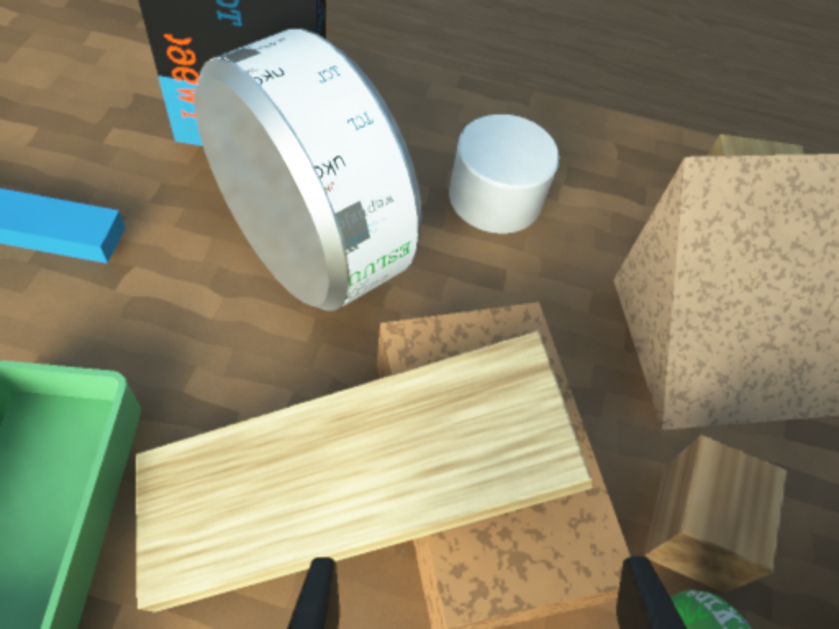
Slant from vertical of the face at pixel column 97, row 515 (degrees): 0
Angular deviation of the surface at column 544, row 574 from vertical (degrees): 90
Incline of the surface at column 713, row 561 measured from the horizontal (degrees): 90
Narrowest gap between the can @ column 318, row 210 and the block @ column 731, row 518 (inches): 4.0
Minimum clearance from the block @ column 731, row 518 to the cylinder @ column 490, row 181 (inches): 4.1
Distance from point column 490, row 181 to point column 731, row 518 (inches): 5.4
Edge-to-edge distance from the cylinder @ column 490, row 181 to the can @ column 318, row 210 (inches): 1.6
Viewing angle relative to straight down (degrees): 33
